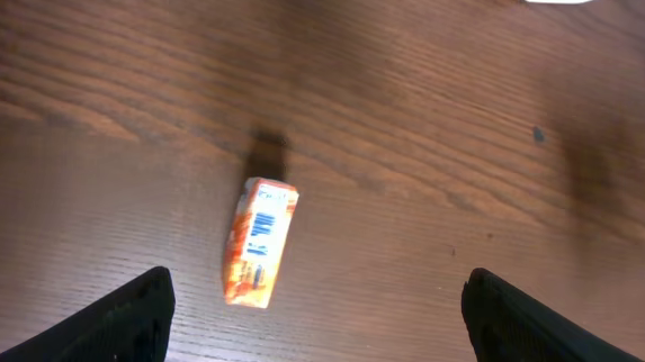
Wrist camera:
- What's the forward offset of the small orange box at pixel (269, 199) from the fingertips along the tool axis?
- 115 mm
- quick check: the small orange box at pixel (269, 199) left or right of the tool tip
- Left
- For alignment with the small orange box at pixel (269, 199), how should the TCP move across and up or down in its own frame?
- Left: 27 mm / down: 45 mm
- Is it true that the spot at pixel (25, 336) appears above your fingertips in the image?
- No
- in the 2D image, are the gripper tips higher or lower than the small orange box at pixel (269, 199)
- Lower
